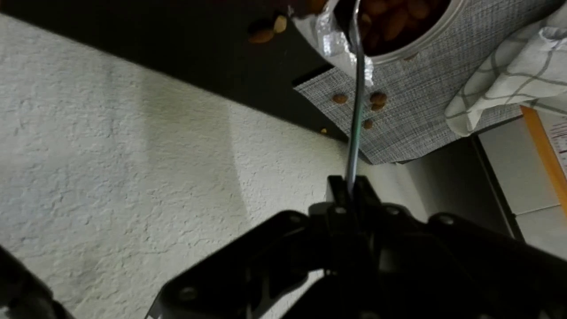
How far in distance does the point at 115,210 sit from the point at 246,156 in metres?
0.141

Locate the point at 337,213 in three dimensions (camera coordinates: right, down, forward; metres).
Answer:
(0.020, 0.021, 0.125)

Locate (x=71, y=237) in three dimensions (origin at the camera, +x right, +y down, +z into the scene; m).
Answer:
(-0.127, 0.045, 0.192)

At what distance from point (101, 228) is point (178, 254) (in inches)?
2.18

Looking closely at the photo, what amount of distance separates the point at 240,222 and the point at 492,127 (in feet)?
1.514

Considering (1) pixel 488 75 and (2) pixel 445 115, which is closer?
(1) pixel 488 75

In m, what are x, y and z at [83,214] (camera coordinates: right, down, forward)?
(-0.125, 0.033, 0.201)

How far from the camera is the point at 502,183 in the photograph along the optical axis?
24.53 inches

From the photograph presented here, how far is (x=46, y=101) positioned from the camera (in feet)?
0.691

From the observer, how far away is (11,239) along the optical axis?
172 mm

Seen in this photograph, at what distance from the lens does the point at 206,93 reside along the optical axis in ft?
1.054

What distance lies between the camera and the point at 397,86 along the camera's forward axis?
0.366 m

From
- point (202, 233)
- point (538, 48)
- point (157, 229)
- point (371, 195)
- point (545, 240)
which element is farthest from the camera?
point (545, 240)

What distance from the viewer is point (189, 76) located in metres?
0.298

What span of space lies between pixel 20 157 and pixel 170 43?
13.0cm

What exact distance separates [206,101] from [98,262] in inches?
6.85

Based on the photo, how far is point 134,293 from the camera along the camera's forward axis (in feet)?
0.673

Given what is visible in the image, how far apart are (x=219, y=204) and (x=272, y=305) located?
181 mm

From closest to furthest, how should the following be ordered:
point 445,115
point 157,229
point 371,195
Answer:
point 371,195
point 157,229
point 445,115

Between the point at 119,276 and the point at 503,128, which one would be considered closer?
the point at 119,276

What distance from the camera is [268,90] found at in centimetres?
33.7

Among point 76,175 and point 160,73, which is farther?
point 160,73

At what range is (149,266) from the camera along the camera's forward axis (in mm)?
218
